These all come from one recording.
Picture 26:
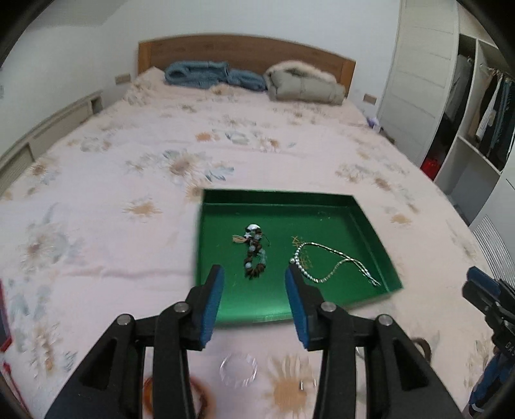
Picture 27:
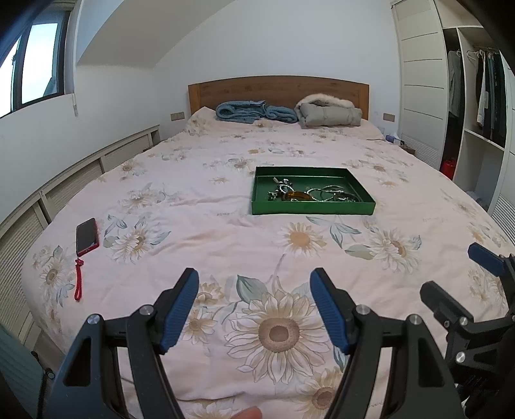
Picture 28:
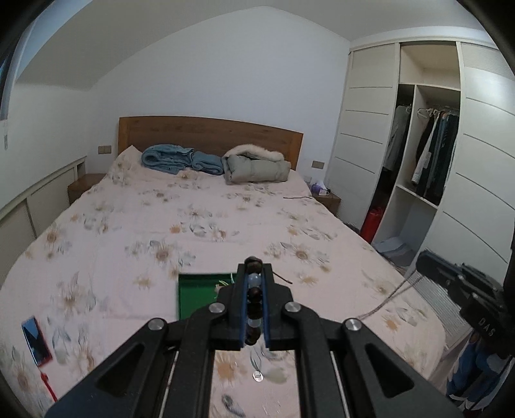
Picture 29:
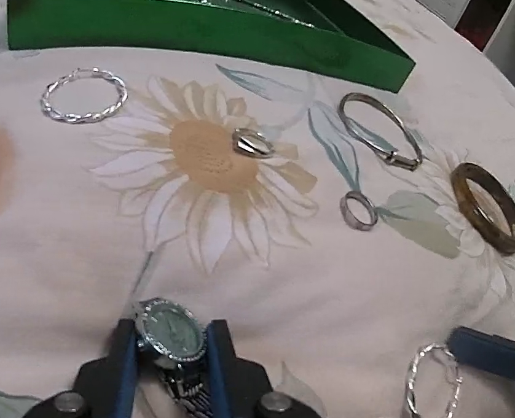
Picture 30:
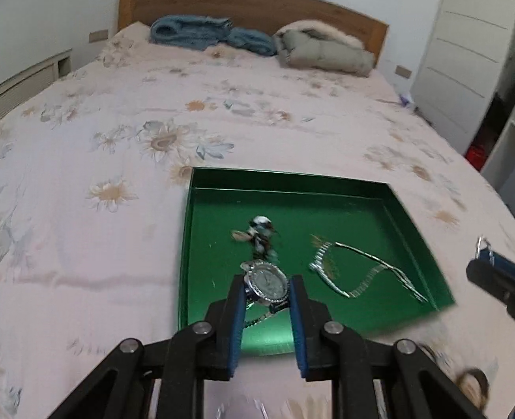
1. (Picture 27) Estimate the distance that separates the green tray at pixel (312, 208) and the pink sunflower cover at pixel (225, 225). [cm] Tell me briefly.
I get 19.5 centimeters.
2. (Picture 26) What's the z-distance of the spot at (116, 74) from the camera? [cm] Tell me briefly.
It's about 109.9 centimeters away.
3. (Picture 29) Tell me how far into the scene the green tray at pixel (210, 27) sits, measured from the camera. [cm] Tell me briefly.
The camera is 20.4 centimeters from the green tray at pixel (210, 27).
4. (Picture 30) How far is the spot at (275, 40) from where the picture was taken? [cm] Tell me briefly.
I'd estimate 111.0 centimeters.
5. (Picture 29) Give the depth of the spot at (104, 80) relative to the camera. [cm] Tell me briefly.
Looks like 16.9 centimeters.
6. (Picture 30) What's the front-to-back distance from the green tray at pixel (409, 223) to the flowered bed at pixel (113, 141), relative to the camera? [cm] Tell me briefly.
By about 9.1 centimeters.
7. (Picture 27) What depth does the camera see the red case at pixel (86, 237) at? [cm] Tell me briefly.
That's 40.3 centimeters.
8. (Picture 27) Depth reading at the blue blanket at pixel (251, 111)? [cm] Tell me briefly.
Estimated at 148.4 centimeters.
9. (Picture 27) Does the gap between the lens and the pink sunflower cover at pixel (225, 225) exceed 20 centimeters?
Yes
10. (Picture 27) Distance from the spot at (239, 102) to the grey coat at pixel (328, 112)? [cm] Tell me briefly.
Roughly 75.5 centimeters in a straight line.
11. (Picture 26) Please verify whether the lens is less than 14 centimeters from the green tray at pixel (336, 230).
No
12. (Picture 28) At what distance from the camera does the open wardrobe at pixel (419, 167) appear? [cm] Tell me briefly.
Maybe 114.6 centimeters.
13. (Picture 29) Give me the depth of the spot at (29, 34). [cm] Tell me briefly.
About 16.1 centimeters.
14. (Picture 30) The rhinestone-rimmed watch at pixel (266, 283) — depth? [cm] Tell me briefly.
Depth: 11.3 centimeters.
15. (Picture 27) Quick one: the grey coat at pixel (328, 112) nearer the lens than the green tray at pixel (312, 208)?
No
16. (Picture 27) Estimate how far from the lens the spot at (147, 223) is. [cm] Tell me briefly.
Close to 45.2 centimeters.
